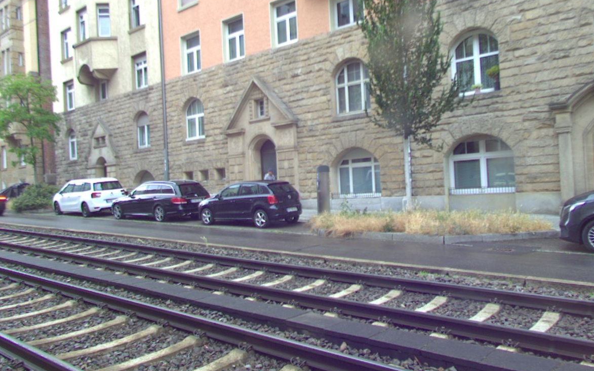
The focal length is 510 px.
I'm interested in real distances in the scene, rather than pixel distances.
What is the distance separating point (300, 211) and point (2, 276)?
937 cm

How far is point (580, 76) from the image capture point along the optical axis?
13762mm

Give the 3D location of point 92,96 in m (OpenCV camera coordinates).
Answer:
(-12.62, -5.34, 31.05)

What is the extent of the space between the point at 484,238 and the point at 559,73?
5856mm

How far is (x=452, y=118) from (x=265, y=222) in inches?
266

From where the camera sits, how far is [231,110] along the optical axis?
75.0 feet

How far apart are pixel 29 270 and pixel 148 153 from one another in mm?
18428

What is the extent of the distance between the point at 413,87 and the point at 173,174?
15.8 meters

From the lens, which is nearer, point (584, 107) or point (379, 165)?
point (584, 107)

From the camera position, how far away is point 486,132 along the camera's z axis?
15446mm

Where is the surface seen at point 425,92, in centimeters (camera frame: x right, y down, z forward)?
(317, -223, 1251)

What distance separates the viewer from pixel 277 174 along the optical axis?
21.2 metres

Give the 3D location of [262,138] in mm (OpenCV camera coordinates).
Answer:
(-1500, -1959, 21738)

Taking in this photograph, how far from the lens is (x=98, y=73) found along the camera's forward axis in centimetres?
2924

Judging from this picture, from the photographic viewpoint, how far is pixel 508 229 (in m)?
11.7

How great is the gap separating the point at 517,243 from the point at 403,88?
4654 millimetres

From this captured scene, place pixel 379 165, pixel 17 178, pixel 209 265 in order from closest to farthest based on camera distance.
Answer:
pixel 209 265 → pixel 379 165 → pixel 17 178

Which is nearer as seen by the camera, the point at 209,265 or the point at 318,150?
the point at 209,265

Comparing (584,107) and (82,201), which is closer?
(584,107)

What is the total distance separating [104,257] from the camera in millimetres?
11129

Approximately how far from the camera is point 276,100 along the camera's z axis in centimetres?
2069

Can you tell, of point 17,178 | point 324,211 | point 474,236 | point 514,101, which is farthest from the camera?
point 17,178

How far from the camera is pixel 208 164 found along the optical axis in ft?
78.8
